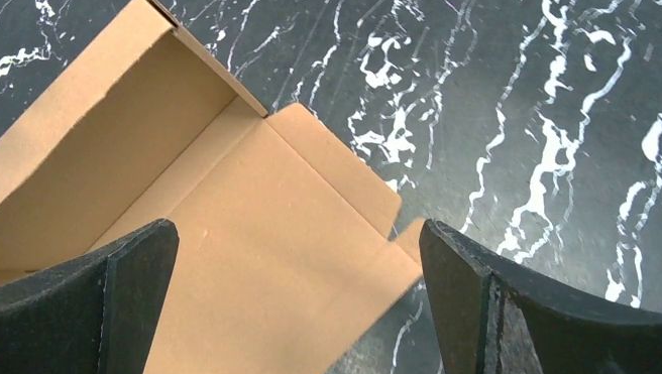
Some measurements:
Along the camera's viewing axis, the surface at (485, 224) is 29.1 cm out.
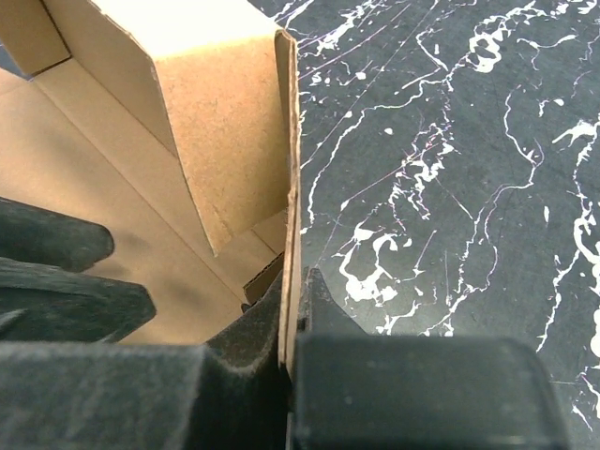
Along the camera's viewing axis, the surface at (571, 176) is 23.6 cm out.
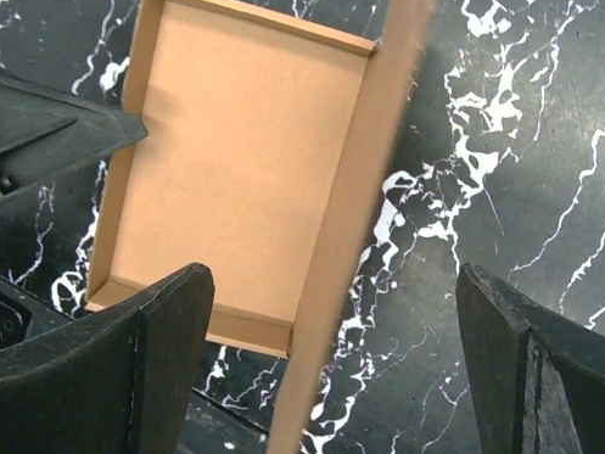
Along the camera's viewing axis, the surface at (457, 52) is 30.9 cm out.
